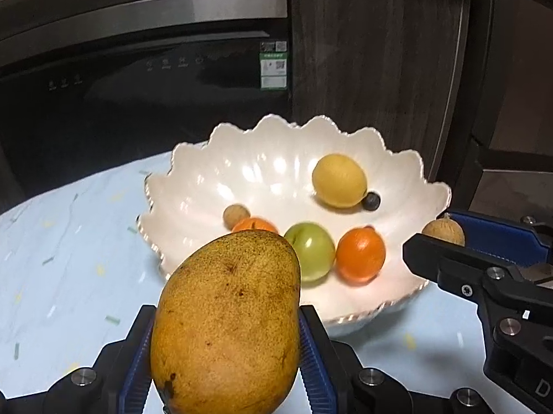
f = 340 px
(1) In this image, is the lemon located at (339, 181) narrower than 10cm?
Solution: Yes.
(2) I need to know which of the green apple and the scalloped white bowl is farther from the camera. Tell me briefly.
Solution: The scalloped white bowl, it's more distant.
